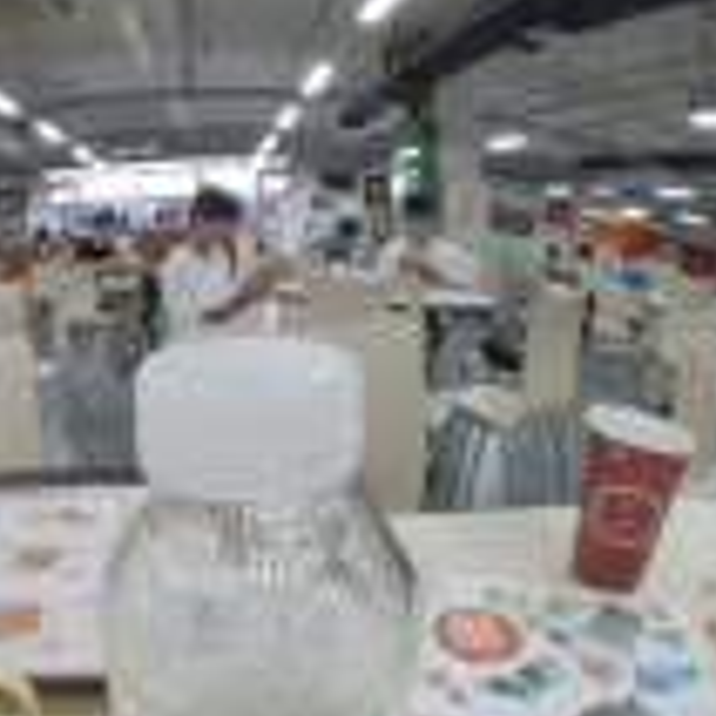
Question: the depth at the surface at (462, 645)?
a. 0.33 m
b. 0.61 m
Answer: a

Question: 5.9 m: is the surface at (455, 273) farther than that from the camera?
a. No
b. Yes
Answer: a

Question: From where the camera sits, does the surface at (37, 77) lie nearer than the surface at (307, 165)?
a. No
b. Yes
Answer: b

Question: How far does the camera sit from the surface at (509, 624)?
a. 0.35 m
b. 0.53 m
Answer: a

Question: Which one is farther, camera-wise: the surface at (151, 131) or the surface at (239, 43)?
a. the surface at (239, 43)
b. the surface at (151, 131)
Answer: b

Question: Determine the distance from the surface at (239, 43) to the surface at (462, 645).
a. 1.73 m
b. 13.18 m
c. 6.70 m
d. 3.41 m
Answer: c

